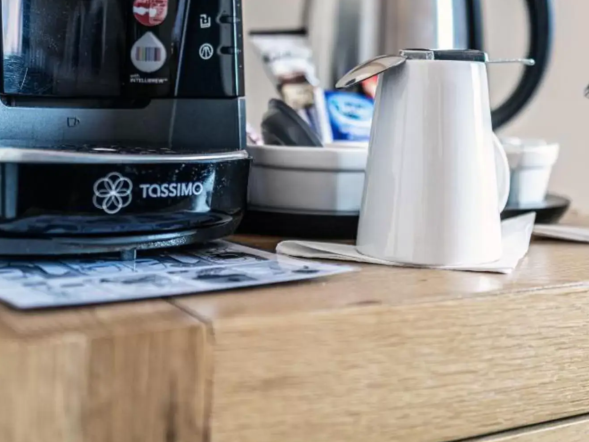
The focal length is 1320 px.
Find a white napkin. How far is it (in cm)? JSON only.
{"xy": [352, 253], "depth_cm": 74.9}
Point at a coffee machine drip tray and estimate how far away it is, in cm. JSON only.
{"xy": [113, 193], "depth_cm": 69.5}
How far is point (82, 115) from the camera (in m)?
0.773
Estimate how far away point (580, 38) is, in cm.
122.0
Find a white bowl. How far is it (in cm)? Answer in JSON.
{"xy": [308, 177], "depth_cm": 82.6}
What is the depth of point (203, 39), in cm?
80.5
